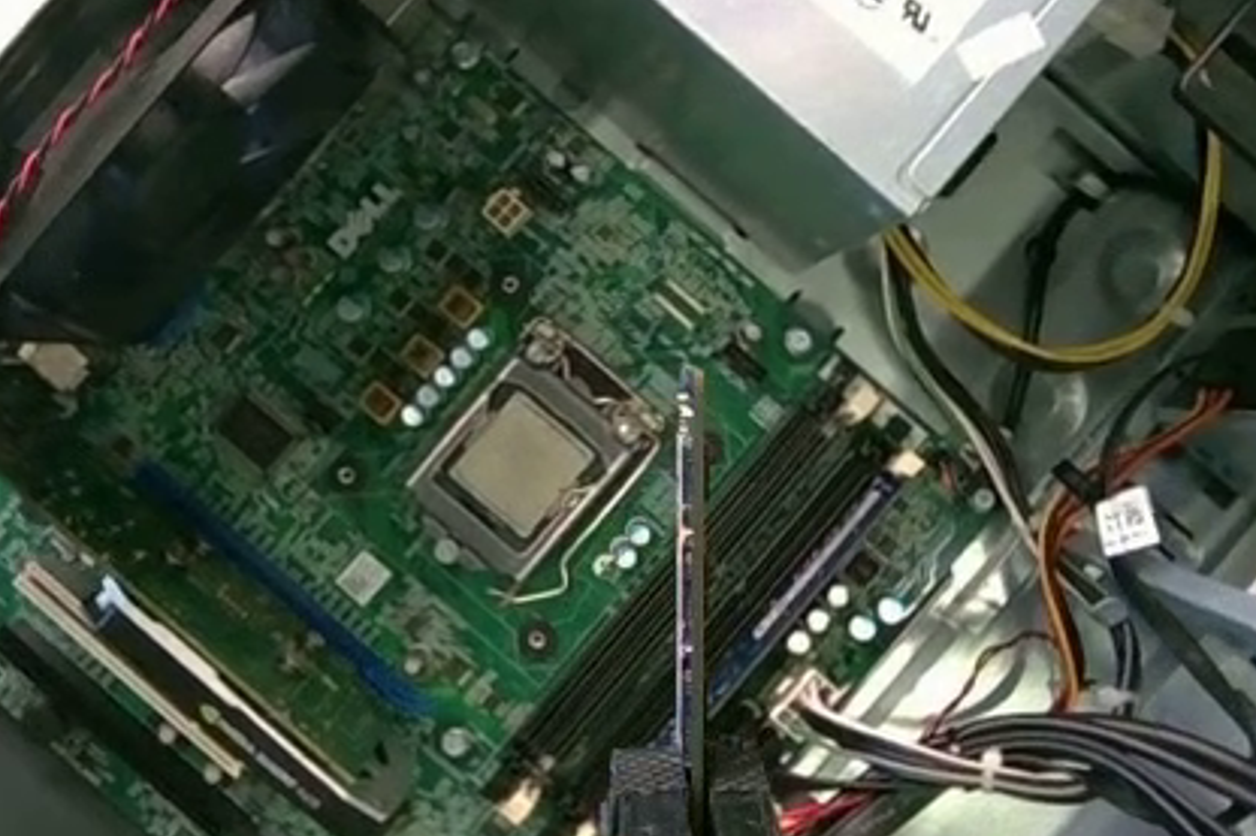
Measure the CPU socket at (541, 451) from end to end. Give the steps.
Actual size ≈ 6.6 cm
Edge pixels: (463, 544), (609, 371)
Size in pixels = √((609 - 463)² + (544 - 371)²) = 226 px
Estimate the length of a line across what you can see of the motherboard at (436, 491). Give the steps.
Actual size ≈ 25.1 cm
Edge pixels: (48, 739), (764, 283)
Size in pixels = √((764 - 48)² + (739 - 283)²) = 849 px
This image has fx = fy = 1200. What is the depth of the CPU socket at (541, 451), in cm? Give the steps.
Distance from the camera = focal length · actual size / size in pixels = 1200 · 6.6 / 226 = 35.0 cm
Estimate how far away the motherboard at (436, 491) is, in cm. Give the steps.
Distance from the camera = focal length · actual size / size in pixels = 1200 · 25.1 / 849 = 35.5 cm
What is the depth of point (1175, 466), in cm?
36.5
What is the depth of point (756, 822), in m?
0.135
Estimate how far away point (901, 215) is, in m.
0.220
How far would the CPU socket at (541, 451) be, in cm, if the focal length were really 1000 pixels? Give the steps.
Distance from the camera = focal length · actual size / size in pixels = 1000 · 6.6 / 226 = 29.2 cm
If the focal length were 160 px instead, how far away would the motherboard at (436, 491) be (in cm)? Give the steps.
Distance from the camera = focal length · actual size / size in pixels = 160 · 25.1 / 849 = 4.7 cm
